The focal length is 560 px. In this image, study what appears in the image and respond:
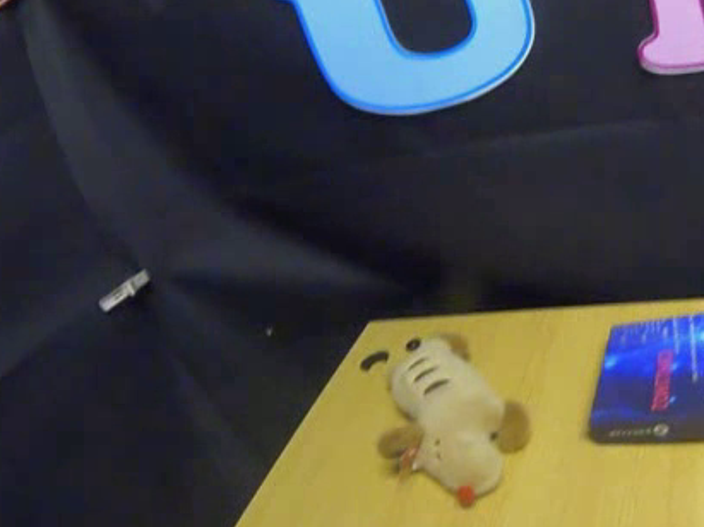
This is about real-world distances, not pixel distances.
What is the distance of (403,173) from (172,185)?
45.5 cm

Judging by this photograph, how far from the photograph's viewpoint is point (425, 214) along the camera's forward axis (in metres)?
0.817

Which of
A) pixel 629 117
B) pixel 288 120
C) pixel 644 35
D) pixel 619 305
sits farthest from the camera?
pixel 288 120

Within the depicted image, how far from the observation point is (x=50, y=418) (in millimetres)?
812

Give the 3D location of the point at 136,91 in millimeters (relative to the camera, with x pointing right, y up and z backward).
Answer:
(-408, 364, -930)

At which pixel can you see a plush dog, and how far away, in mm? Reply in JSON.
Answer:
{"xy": [451, 418], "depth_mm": 538}

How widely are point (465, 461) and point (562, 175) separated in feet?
1.434

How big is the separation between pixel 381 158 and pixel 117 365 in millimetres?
596

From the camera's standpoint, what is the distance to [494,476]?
1.605 ft

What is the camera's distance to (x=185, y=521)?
86.5 centimetres

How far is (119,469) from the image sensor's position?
0.844 meters

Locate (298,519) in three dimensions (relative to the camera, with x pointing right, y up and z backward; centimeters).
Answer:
(-7.4, -31.7, -56.7)

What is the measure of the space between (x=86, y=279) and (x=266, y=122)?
0.450m

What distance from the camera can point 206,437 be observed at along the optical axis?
0.967 meters

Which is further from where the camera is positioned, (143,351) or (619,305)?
(143,351)

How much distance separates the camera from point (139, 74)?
2.975 ft

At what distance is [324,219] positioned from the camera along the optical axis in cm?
90.3

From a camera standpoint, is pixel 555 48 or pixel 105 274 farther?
pixel 105 274
